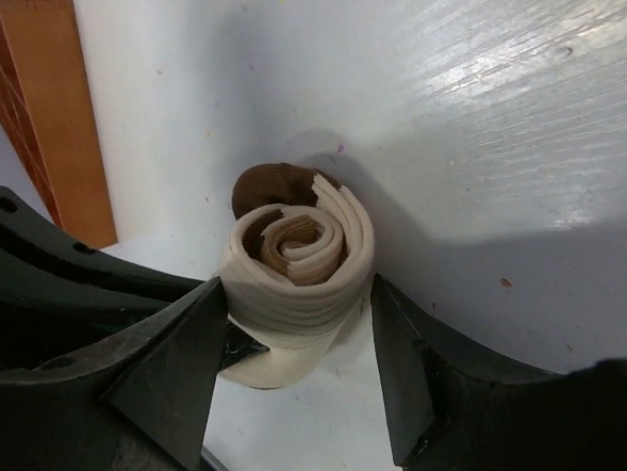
Distance of the point at (582, 63) from the lens? A rough figure will do. -> It's 3 inches away.
Judging from the image, how far is the point at (4, 85) from the point at (452, 422)? A rough figure will do. -> The distance is about 22 inches.
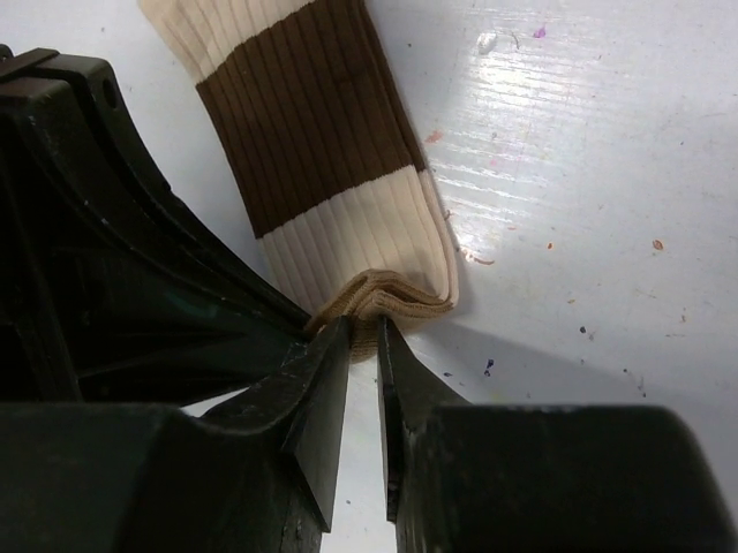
Distance of the point at (96, 320) from the lens? A rough figure will do. -> It's 5 inches away.
Judging from the image, how far is the point at (245, 425) from the point at (336, 52)? A rough figure will do. -> The distance is about 5 inches.
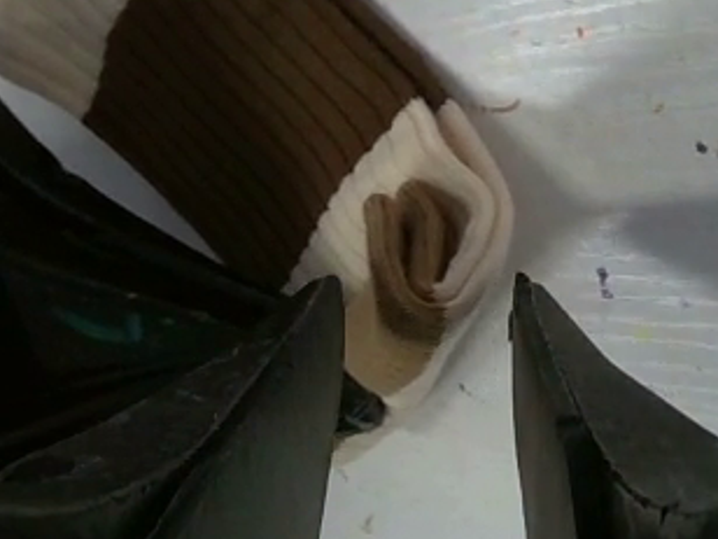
Distance of the point at (397, 395) from the lens? A rough figure will do. -> It's 7 inches away.
Judging from the image, how far is the point at (122, 416) from the point at (451, 442)? A rough figure will do. -> The distance is about 5 inches.
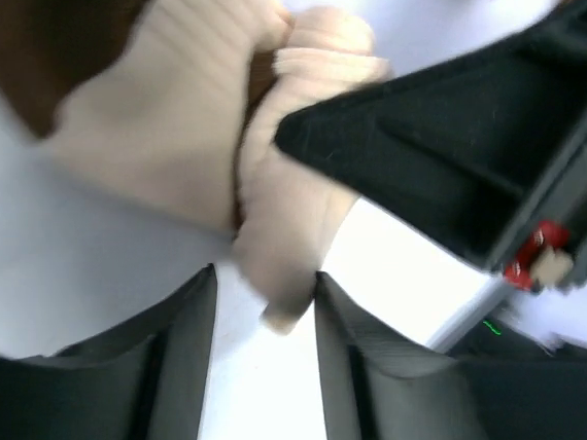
Distance of the point at (46, 71) from the lens? A rough figure will do. -> It's 3 inches away.
Judging from the image, how far is the point at (425, 336) from the point at (42, 197)? A rough figure will do. -> The distance is about 14 inches.
